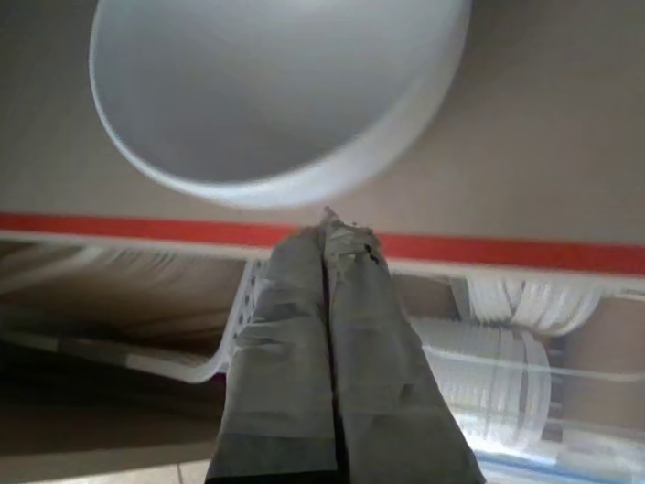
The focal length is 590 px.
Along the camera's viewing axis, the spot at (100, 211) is 9.8 in out.
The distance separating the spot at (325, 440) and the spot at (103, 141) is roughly 8.4 in.
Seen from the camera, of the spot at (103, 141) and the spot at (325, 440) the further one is the spot at (103, 141).
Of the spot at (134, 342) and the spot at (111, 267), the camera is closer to the spot at (111, 267).
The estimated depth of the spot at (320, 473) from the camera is 3.0 in.
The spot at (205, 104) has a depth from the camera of 8.0 in.
